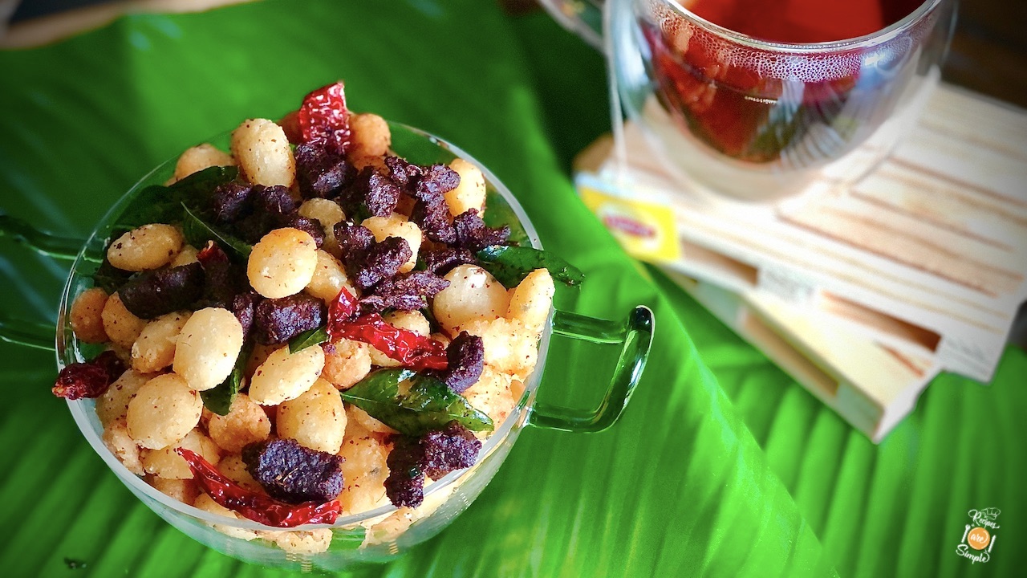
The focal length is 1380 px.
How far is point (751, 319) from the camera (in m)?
0.35
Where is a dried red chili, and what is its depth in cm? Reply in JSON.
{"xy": [255, 498], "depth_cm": 22.7}
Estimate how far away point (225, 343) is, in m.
0.22
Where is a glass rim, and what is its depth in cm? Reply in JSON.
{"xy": [342, 519], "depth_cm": 22.9}
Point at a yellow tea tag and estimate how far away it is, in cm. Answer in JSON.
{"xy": [633, 222], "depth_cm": 34.5}
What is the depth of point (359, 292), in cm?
23.4
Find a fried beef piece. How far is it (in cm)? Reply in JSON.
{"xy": [294, 471], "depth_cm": 22.3}
